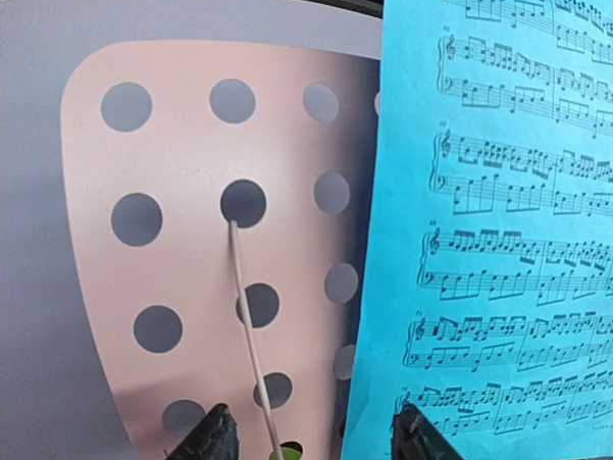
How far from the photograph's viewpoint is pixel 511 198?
0.131 metres

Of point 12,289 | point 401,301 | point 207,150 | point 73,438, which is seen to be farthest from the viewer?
point 73,438

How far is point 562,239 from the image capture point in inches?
5.14

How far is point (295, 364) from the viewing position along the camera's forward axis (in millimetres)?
145

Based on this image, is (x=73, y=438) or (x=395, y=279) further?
(x=73, y=438)

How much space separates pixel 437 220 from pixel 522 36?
0.094 meters

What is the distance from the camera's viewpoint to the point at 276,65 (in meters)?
0.130

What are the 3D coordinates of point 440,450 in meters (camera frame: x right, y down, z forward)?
(0.030, 0.050, 0.063)

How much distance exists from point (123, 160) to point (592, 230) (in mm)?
205

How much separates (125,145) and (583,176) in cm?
19.3

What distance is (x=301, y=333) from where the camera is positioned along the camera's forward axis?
0.146 m

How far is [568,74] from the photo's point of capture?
11.6cm

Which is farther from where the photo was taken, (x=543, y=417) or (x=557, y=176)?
(x=543, y=417)

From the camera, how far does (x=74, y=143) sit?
99 mm

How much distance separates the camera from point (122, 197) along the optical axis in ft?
0.352

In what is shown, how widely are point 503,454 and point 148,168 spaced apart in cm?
23.2

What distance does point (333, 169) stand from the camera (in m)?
0.150

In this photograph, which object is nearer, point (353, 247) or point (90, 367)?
point (353, 247)

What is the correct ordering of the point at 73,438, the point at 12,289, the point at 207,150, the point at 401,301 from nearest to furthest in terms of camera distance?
1. the point at 207,150
2. the point at 401,301
3. the point at 12,289
4. the point at 73,438

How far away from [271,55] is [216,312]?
10.5 cm

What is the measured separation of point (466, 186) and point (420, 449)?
0.103 metres

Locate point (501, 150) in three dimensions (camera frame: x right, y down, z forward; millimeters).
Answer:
(82, -34, 127)

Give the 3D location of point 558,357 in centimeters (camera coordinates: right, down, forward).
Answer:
(13.8, 6.8, 14.4)
